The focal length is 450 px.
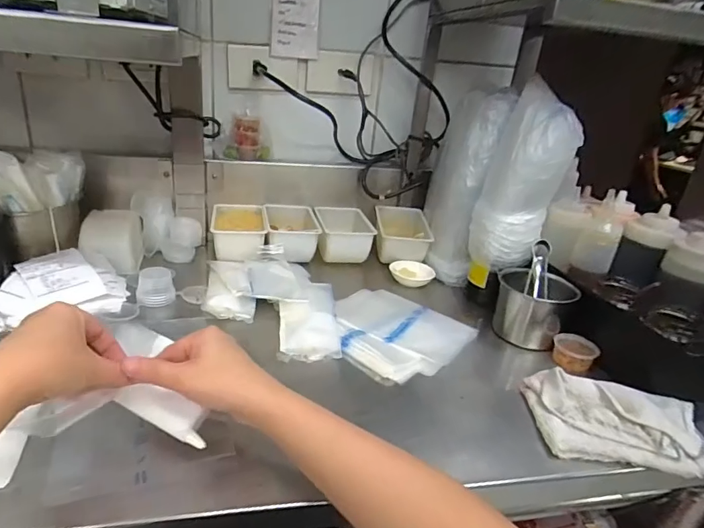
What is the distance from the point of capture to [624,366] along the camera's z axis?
573 millimetres

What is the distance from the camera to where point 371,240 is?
767 millimetres

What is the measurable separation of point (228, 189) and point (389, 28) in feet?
1.322

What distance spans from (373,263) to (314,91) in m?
0.325

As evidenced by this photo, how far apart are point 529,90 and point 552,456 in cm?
44.8

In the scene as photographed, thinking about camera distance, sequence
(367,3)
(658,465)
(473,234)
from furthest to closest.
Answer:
(367,3) > (473,234) > (658,465)

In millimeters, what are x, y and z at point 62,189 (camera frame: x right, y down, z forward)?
(-428, -110, 631)

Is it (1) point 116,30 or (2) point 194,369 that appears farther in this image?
(1) point 116,30

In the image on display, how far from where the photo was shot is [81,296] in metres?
0.551

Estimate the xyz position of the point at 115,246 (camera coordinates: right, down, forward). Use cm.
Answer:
(-36.0, -2.7, 65.5)

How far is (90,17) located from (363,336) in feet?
1.441

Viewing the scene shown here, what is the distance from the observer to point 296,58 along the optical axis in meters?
0.758

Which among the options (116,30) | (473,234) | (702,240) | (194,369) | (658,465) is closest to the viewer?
(194,369)

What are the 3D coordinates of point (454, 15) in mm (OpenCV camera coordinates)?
(151, -372, 685)

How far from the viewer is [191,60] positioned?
66.1 centimetres

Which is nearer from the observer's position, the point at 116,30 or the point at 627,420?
the point at 116,30

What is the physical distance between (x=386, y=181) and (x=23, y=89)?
670mm

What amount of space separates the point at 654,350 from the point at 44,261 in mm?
758

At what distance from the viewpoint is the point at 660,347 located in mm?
527

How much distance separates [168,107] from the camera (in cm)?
68.2

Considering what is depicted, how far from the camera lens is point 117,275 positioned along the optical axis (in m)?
0.630

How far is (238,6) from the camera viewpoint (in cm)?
71.1

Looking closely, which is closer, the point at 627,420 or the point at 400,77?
the point at 627,420
